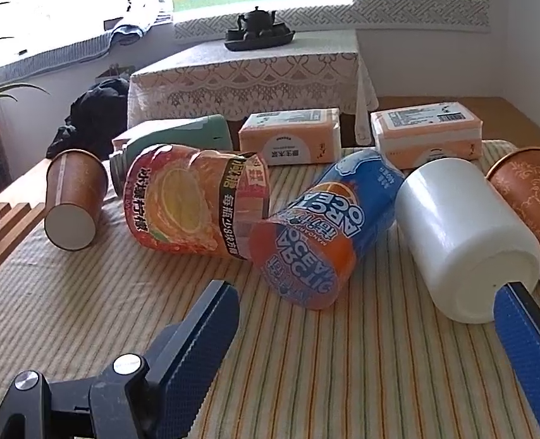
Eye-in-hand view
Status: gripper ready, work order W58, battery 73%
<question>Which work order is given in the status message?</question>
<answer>W58</answer>
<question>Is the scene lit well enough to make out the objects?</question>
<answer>Yes, it is well lit</answer>
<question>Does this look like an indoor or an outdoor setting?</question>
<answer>Indoors</answer>
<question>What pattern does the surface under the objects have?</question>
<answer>Thin stripes</answer>
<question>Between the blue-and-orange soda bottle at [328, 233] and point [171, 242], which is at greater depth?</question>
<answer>It's point [171, 242].</answer>
